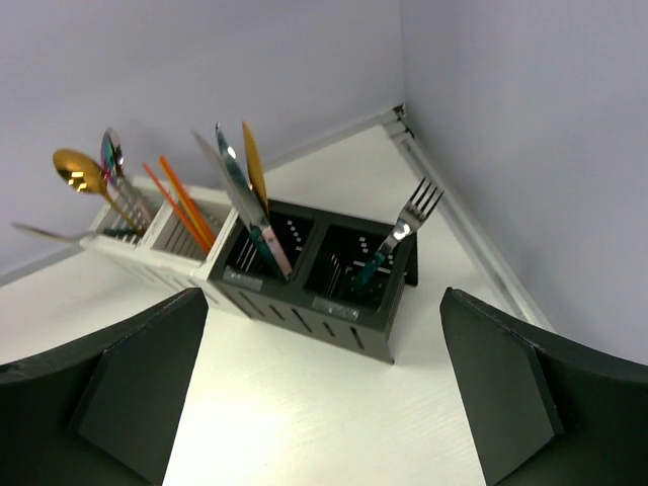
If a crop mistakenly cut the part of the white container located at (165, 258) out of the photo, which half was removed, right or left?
left
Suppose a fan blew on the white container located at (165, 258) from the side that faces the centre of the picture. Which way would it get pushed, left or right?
left
